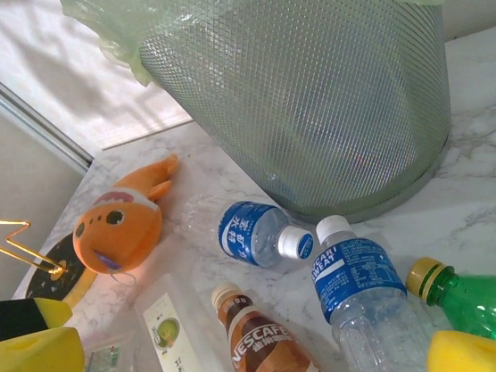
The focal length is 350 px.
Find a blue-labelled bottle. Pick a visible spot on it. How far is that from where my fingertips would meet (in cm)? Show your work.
Where the fingertips would meet: at (255, 348), depth ≈ 9.3 cm
Blue-labelled bottle: at (359, 289), depth ≈ 24.4 cm
Forward = object depth − fingertip depth = 24.4 − 9.3 = 15.1 cm
Right of the fingertips ≈ 7.4 cm
Down from the fingertips ≈ 1.8 cm
Straight-line distance = √(forward² + right² + down²) = √(15.1² + 7.4² + 1.8²) = 16.9 cm
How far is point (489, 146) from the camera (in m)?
0.322
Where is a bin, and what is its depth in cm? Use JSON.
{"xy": [325, 103], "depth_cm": 23.7}
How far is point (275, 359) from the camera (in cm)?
25.0
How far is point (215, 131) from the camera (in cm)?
29.2
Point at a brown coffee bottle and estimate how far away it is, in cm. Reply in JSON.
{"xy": [271, 360], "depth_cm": 24.9}
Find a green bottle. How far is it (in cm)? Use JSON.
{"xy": [485, 303], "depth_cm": 20.6}
